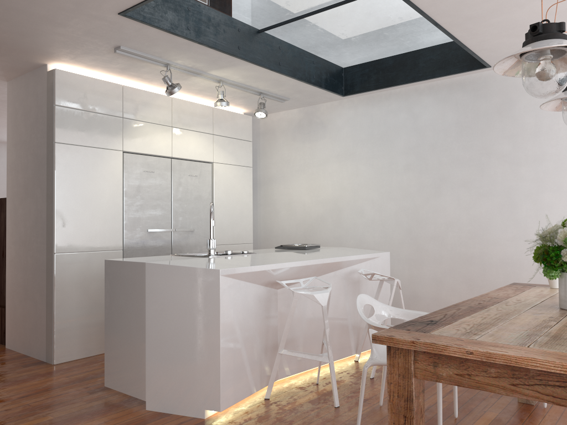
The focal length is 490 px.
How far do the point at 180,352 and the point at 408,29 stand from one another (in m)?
3.23

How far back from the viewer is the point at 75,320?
4.15m

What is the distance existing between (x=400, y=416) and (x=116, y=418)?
1875 millimetres

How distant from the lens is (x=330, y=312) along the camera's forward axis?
12.6 ft

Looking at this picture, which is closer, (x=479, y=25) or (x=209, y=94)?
(x=479, y=25)

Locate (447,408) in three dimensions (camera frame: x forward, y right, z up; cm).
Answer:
(299, 100, -119)

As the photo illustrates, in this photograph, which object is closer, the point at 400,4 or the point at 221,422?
the point at 221,422

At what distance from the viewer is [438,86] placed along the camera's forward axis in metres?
4.74

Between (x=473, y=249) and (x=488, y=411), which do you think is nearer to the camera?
(x=488, y=411)

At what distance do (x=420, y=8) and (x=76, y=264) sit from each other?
3.33m

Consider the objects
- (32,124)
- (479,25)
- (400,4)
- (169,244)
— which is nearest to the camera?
(479,25)

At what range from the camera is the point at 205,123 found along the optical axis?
5343 mm

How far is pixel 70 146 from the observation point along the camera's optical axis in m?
4.15

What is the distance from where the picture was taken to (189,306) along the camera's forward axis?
2914 millimetres

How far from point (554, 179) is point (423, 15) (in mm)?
1888

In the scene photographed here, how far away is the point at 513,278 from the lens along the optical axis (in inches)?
169

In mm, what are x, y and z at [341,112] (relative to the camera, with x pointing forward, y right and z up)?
(5425, 645, 1104)

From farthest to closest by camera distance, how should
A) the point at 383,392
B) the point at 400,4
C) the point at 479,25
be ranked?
1. the point at 400,4
2. the point at 479,25
3. the point at 383,392

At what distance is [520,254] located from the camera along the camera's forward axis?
4253 millimetres

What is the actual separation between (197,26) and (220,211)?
228 cm

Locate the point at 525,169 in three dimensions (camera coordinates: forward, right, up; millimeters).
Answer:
(4236, 2090, 375)

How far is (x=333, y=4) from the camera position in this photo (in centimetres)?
373

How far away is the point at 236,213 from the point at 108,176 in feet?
5.46
